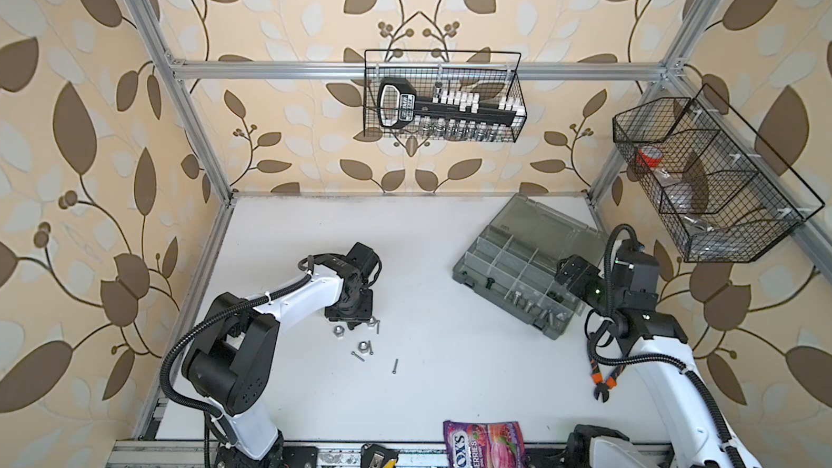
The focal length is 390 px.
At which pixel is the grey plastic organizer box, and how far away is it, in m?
(522, 250), 1.065 m
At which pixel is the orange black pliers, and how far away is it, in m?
(603, 386), 0.844 m
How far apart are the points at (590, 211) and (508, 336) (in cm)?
52.8
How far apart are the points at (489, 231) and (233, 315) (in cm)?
78.1
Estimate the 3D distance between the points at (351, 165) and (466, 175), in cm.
36.0
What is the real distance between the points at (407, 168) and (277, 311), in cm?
77.2
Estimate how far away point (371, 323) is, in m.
0.95
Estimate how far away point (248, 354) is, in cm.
46.9
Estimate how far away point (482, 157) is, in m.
1.16
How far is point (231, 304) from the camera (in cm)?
49.8
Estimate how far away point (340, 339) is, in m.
0.94
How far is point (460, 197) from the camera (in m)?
1.22
